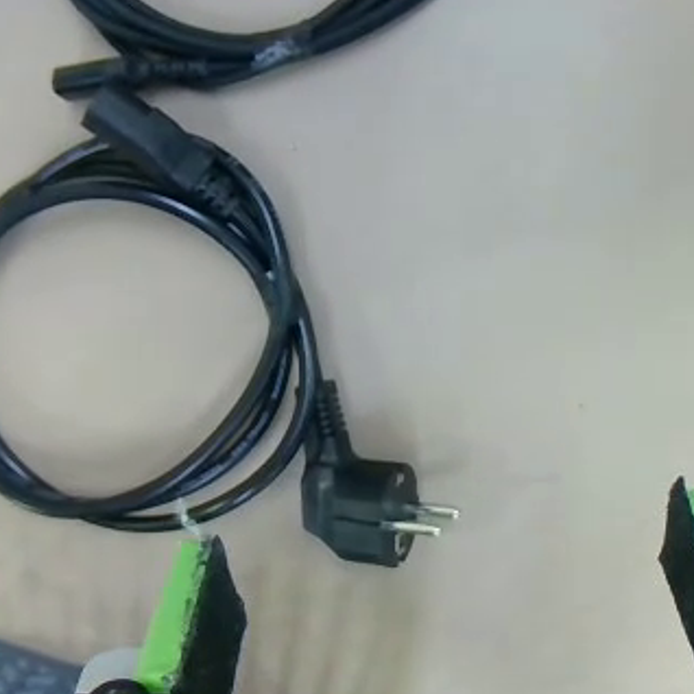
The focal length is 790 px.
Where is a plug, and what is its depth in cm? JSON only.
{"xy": [361, 505], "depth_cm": 26.1}
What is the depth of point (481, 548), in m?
0.296
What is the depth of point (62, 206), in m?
0.267
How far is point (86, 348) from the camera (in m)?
0.278
